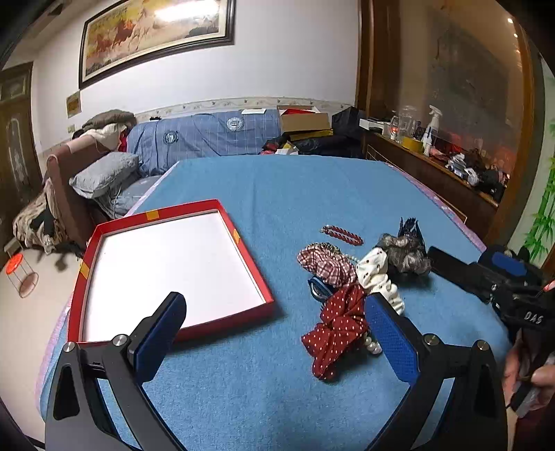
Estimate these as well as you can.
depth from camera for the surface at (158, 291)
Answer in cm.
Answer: The distance between the lens and the surface at (158, 291) is 24.5 cm.
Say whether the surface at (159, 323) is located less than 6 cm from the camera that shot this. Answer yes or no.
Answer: no
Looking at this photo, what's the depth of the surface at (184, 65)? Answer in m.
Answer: The surface at (184, 65) lies at roughly 1.410 m from the camera.
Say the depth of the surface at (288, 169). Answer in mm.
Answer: Along the camera's viewing axis, the surface at (288, 169) is 651 mm out.
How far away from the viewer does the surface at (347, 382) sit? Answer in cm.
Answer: The distance from the camera to the surface at (347, 382) is 16.9 cm.
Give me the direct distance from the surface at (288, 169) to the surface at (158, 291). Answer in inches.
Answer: The surface at (158, 291) lies at a distance from the surface at (288, 169) of about 20.8 in.
